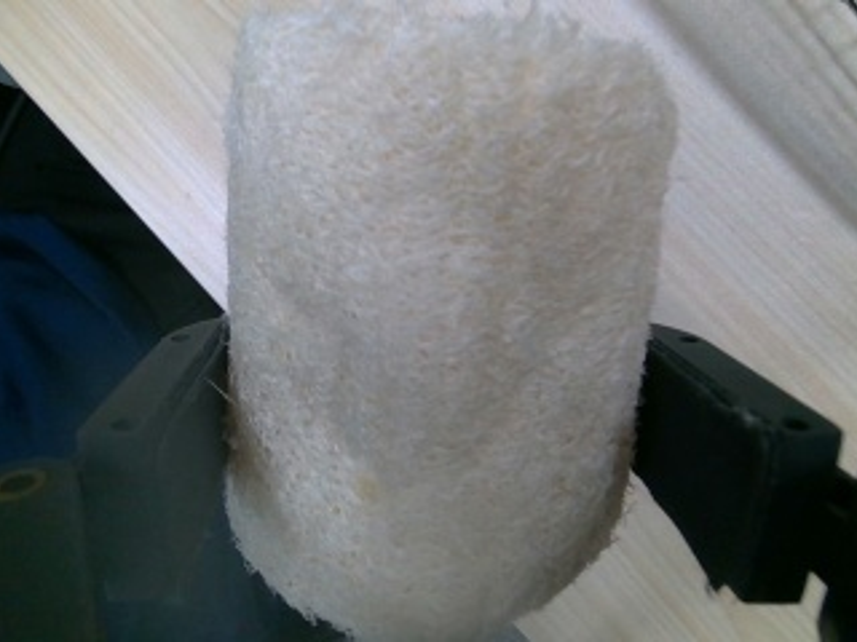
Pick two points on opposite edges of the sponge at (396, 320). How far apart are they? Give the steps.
Actual size ~ 5.5 cm
Edge pixels: (231, 320), (649, 320)
Size in the image = 649 - 231 = 418 px
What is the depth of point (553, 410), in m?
0.073
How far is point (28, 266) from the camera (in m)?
0.330
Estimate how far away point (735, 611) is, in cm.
19.4
